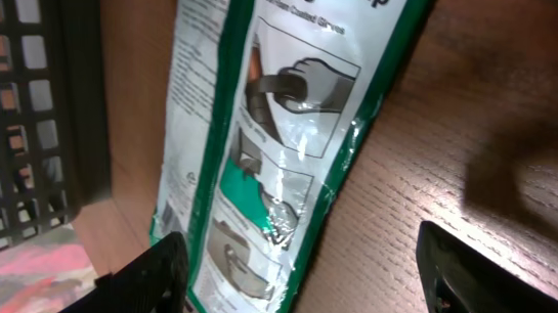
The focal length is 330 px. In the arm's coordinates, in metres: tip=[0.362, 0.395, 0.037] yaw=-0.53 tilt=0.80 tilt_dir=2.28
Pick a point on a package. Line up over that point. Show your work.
Package: at (298, 19)
Spot straight below the gripper: (377, 210)
Error right in the picture ≈ -0.023 m
Error up in the picture ≈ 0.070 m
Picture right, in the arm's axes = (cos(yaw), sin(yaw)) = (cos(-0.53), sin(-0.53)) = (0.863, -0.506)
Picture up, in the arm's axes = (-sin(yaw), cos(yaw)) = (0.506, 0.863)
Move = error right · picture right + error up · picture up = -0.023 · (0.863, -0.506) + 0.070 · (0.506, 0.863) = (0.016, 0.072) m
Target = tip + move = (0.362, 0.395) + (0.016, 0.072) = (0.378, 0.467) m
Length of the move = √(0.016² + 0.072²) = 0.074 m
Lined up to begin with (within 0.02 m)? 0.074 ≥ 0.02, so no
